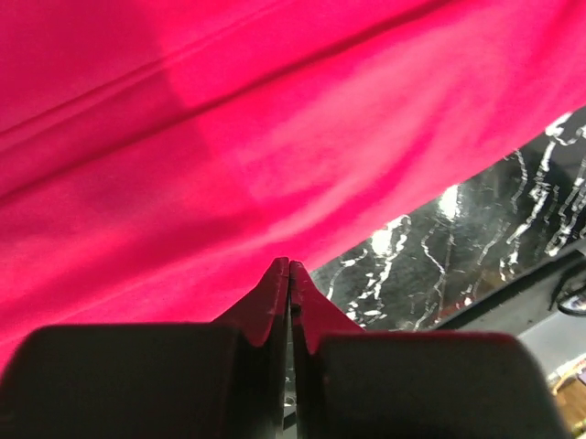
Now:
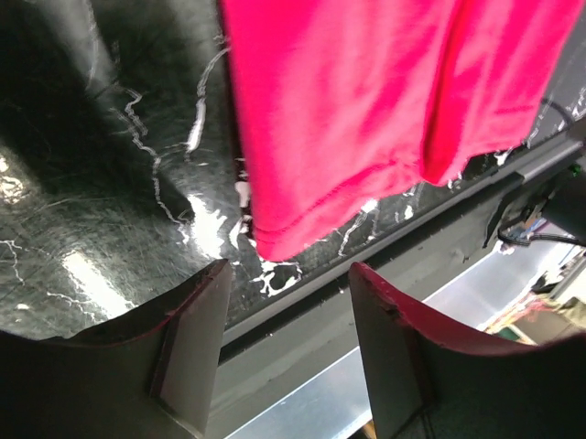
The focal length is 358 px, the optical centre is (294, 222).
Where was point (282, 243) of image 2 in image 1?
hidden
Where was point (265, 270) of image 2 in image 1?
hidden
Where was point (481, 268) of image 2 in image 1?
[551, 322]
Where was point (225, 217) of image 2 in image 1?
hidden
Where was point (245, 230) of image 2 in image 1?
hidden
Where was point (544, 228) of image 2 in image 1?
out of view
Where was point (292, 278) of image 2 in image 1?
hidden
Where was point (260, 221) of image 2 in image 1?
hidden
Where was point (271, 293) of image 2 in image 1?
hidden
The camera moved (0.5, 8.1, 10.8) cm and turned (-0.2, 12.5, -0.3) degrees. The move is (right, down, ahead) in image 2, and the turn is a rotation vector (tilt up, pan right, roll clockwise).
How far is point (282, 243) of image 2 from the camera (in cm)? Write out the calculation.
Match in image 1: hidden, so can't triangulate
Depth by eye ≈ 16.6 cm
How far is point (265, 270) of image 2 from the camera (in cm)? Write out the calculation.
Match in image 1: hidden, so can't triangulate
Depth by eye ≈ 20.0 cm
